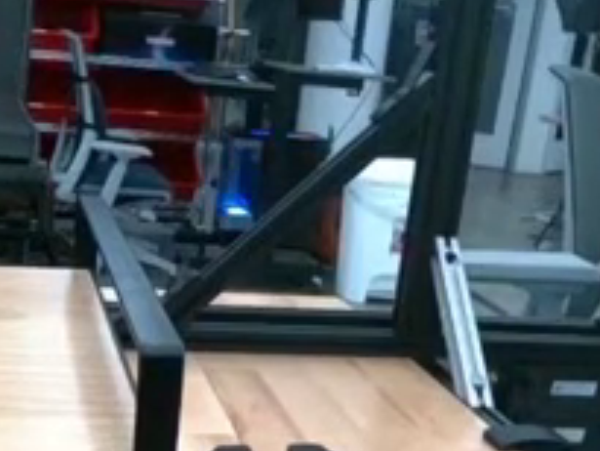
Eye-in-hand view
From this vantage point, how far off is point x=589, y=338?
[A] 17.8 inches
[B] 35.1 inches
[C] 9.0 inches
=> [B]
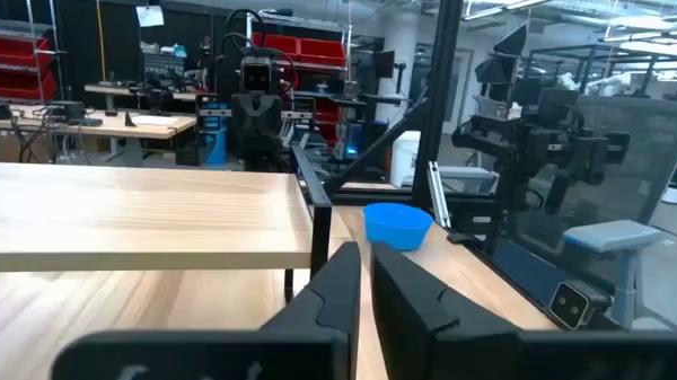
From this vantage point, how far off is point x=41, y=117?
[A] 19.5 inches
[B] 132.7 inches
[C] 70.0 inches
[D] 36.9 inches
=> [C]
